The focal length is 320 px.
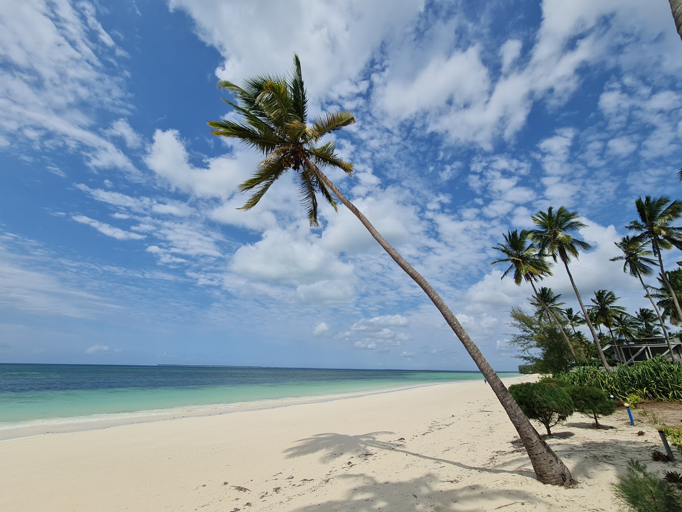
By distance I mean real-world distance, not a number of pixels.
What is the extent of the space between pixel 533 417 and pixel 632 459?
3.05m

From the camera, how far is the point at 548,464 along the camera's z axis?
4852mm

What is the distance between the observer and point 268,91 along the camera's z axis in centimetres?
766

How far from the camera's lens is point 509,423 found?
10711 mm

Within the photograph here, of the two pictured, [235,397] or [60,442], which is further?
[235,397]

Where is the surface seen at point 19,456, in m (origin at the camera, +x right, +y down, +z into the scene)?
(-8.93, 5.56, 8.94)

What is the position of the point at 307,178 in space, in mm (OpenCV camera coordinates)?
(-937, -2182, 9117)

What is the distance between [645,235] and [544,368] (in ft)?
38.0

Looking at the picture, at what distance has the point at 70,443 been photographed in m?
10.3

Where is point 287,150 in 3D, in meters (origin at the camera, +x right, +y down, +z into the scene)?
(-1.36, -2.67, 8.13)

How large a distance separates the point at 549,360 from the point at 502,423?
16591mm

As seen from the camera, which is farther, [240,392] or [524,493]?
[240,392]

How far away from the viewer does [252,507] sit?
548 centimetres

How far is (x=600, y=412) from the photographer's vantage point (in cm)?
807

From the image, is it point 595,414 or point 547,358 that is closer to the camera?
point 595,414

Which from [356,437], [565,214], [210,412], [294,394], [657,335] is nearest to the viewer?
[356,437]

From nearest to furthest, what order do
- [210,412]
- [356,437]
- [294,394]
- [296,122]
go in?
[296,122], [356,437], [210,412], [294,394]

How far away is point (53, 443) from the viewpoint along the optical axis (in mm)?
10203

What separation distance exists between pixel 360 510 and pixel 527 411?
197 inches

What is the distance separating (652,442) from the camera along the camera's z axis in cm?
654

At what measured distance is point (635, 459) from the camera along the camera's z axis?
5.23 meters

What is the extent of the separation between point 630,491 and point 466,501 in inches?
74.8

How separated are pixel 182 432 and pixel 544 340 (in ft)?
86.6
